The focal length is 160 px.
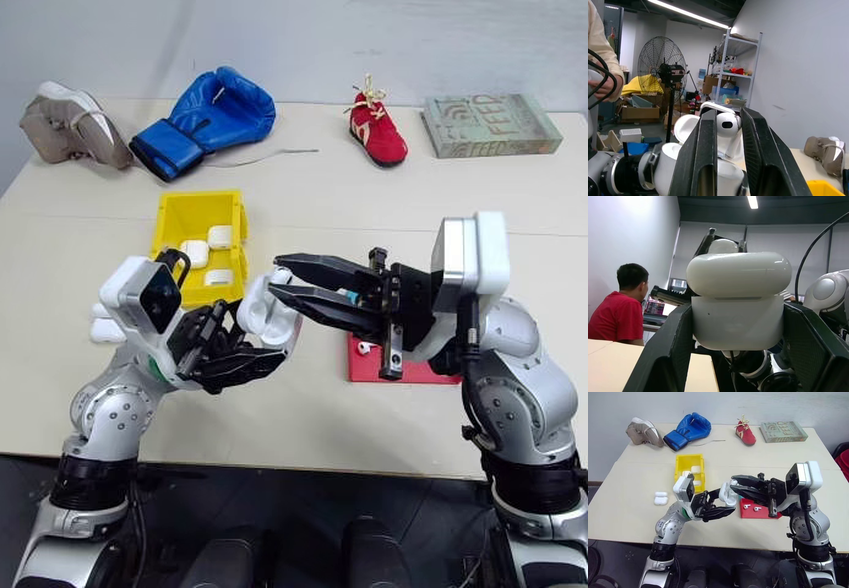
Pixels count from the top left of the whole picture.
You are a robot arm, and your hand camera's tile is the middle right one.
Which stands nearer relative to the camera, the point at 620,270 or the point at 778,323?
the point at 778,323

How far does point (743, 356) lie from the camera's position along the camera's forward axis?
0.250 metres

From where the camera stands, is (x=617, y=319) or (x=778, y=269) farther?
(x=617, y=319)

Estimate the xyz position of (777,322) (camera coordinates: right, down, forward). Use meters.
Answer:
(0.032, 0.014, 0.085)

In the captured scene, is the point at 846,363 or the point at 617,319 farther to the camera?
the point at 617,319

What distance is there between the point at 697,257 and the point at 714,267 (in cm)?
1.1

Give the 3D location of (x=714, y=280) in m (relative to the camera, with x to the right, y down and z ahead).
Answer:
(-0.001, -0.007, 0.078)

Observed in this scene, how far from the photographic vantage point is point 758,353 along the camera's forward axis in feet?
0.832

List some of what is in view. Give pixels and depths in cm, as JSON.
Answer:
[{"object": "red shirt", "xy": [620, 314], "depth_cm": 90.5}, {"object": "case", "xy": [736, 304], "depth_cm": 8.7}]

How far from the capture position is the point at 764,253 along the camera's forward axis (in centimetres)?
8.0

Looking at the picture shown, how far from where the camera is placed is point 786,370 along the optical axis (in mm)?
274

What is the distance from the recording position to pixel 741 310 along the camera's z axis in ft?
0.284

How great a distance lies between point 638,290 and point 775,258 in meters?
1.125

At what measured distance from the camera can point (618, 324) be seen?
903 mm

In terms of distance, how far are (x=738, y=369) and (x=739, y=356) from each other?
2.6cm

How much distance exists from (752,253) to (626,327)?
99.3 cm

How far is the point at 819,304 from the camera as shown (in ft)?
0.889

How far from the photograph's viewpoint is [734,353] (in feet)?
0.817
